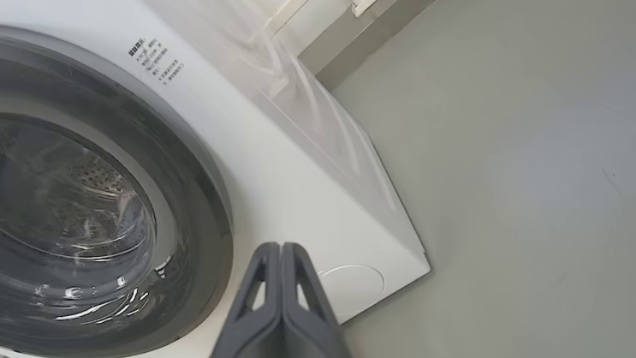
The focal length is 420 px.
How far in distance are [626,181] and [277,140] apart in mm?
395

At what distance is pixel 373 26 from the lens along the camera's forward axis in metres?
1.07

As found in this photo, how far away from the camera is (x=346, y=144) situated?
24.20 inches

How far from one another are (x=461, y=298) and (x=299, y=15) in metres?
0.82

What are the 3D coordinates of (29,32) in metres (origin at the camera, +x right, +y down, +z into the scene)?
(-0.249, -0.127, 0.334)

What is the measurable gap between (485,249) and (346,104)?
2.018 feet

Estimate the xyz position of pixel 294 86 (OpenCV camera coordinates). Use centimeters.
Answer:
(-3.4, -12.7, 57.9)

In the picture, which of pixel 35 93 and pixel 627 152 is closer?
pixel 35 93

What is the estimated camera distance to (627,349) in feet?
1.34

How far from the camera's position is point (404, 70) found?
99.9cm

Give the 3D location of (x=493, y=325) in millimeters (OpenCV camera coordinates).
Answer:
(200, 168, 506)

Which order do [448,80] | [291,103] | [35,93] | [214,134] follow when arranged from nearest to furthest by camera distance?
[35,93], [214,134], [291,103], [448,80]

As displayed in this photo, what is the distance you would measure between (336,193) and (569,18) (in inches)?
21.32

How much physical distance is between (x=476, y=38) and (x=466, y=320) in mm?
594

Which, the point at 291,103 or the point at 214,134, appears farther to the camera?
the point at 291,103

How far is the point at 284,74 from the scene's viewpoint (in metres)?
0.58

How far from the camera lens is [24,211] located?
1.583 feet

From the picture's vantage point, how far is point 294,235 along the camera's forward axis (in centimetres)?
50.7

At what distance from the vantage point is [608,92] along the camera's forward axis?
595 mm

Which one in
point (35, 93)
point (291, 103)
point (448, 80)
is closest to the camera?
point (35, 93)

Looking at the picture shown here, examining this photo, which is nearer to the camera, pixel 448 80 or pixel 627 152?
pixel 627 152

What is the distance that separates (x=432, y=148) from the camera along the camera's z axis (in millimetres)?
765

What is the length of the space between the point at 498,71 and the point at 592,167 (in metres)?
0.29
